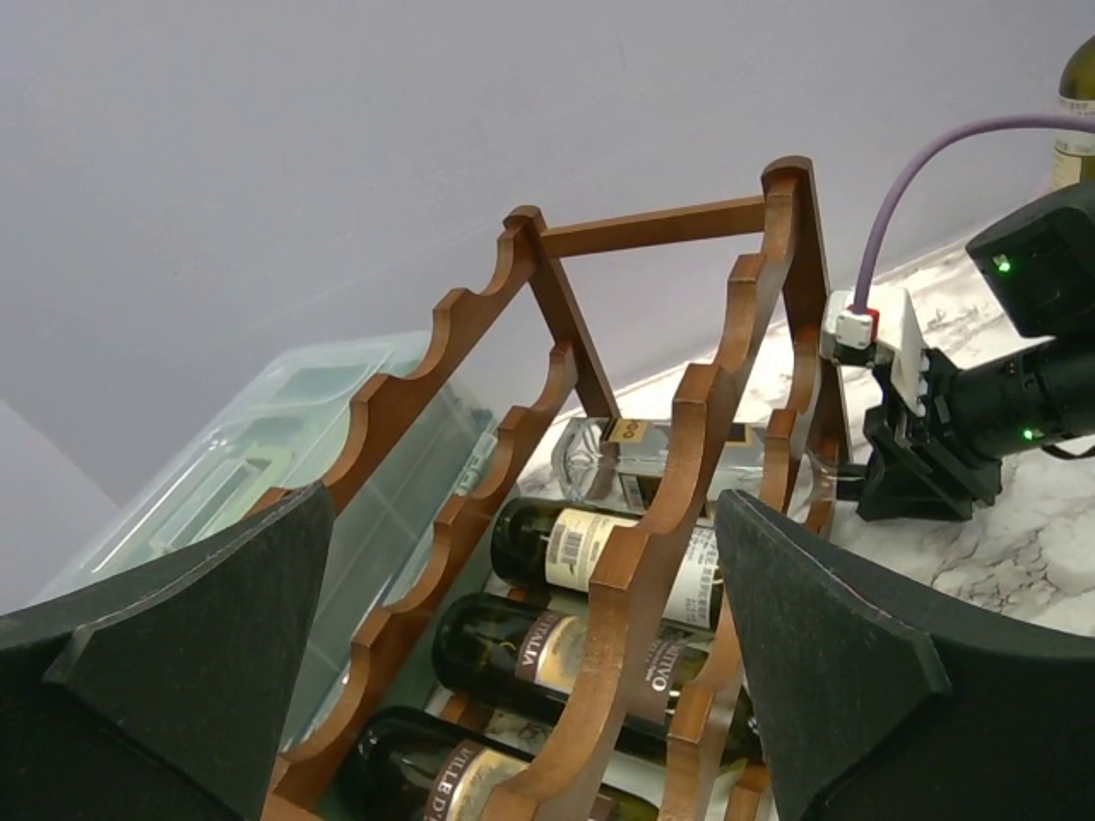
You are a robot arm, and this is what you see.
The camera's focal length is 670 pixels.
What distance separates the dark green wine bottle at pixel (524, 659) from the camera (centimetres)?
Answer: 42.7
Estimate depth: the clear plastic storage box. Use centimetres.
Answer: 51.5
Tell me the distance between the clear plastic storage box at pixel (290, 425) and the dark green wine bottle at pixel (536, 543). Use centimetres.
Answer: 21.0
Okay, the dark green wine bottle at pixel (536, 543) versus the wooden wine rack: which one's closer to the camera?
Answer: wooden wine rack
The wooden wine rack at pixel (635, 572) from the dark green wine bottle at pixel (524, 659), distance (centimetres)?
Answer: 23.0
